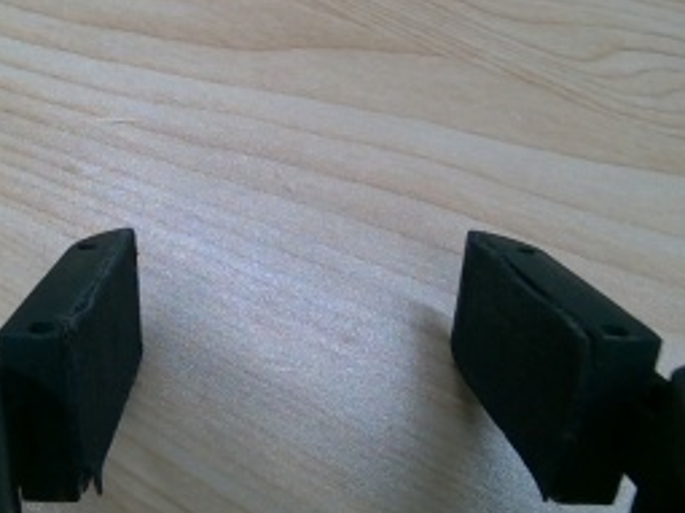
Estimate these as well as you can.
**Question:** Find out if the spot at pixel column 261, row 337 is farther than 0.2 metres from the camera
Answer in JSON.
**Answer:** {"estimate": false}

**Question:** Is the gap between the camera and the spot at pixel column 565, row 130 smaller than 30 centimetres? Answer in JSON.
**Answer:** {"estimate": true}

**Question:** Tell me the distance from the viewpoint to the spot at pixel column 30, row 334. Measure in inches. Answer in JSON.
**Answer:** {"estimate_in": 2.2}

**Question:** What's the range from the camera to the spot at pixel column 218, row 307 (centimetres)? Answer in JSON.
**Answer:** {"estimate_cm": 10.8}

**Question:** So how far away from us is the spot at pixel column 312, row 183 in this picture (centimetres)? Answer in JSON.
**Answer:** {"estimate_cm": 12.5}

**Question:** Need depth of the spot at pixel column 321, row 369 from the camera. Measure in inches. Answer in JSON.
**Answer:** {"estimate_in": 4.1}

